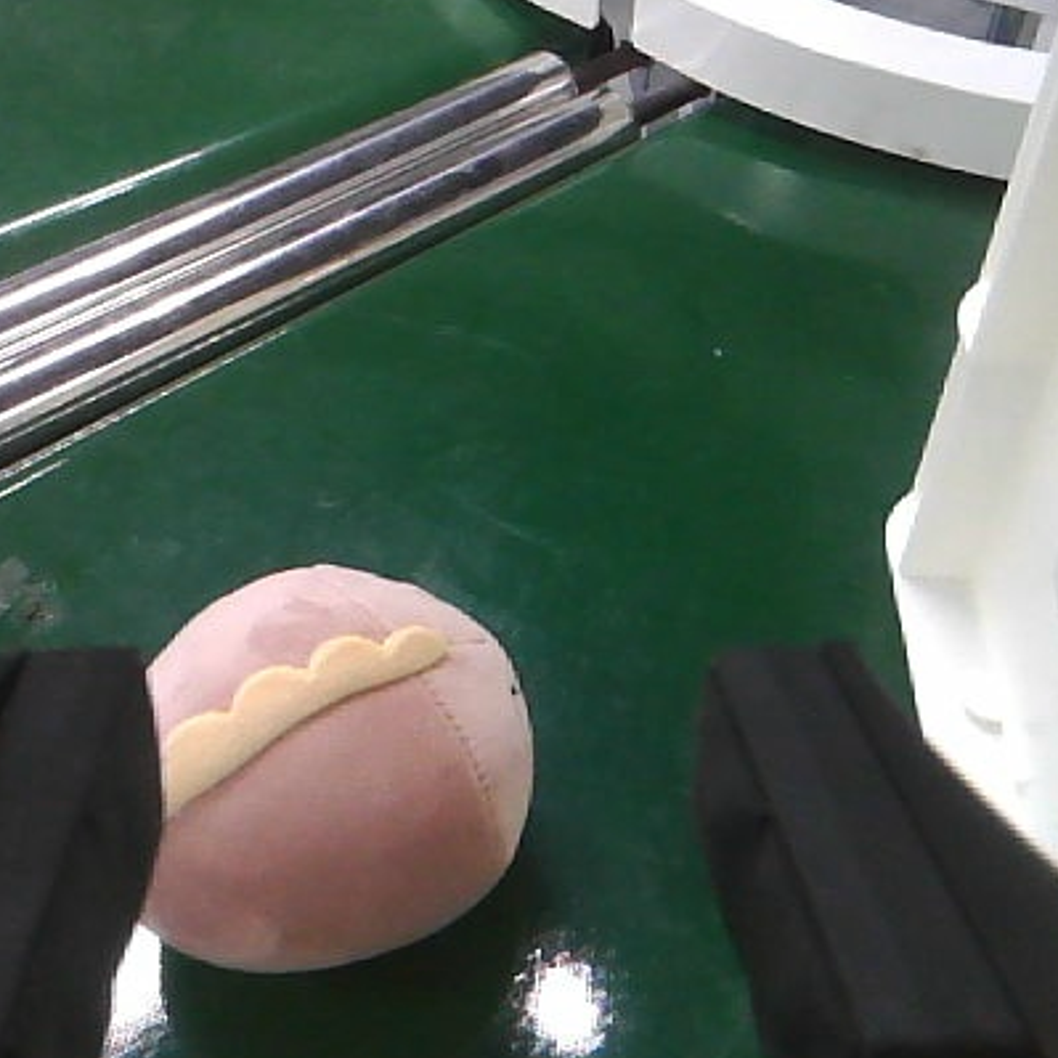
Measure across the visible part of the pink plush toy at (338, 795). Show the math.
Real size ≈ 7.7 cm
Edges: (335, 963), (344, 568)
Size in the image = sqrt((344 - 335)^2 + (963 - 568)^2) = 395 px
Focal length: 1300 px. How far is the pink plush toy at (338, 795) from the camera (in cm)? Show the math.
Distance from the camera = focal length * real size / size in the image = 1300 * 7.7 / 395 = 25.3 cm
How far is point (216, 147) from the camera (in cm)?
53.5
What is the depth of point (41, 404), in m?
0.43
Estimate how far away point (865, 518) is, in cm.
37.3
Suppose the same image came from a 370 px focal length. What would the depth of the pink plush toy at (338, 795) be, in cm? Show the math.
Distance from the camera = focal length * real size / size in the image = 370 * 7.7 / 395 = 7.2 cm
